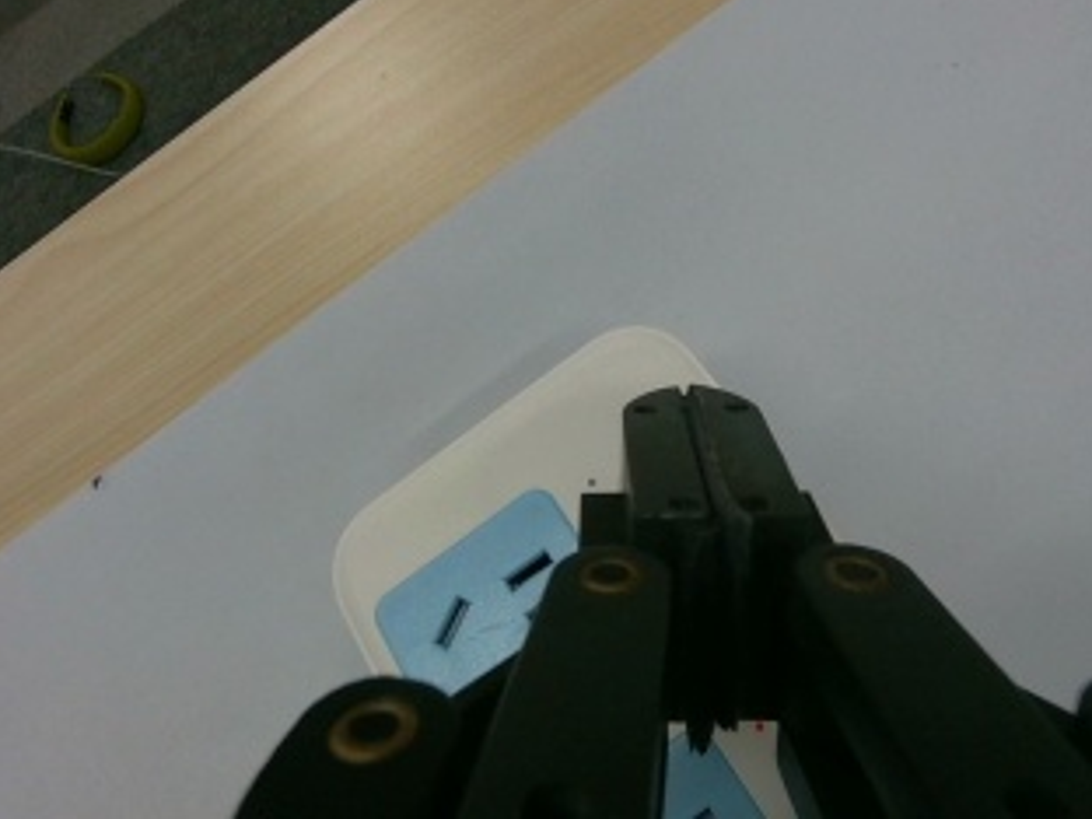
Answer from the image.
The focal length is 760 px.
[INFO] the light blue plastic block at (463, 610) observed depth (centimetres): 11.7
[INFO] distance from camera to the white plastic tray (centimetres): 12.3
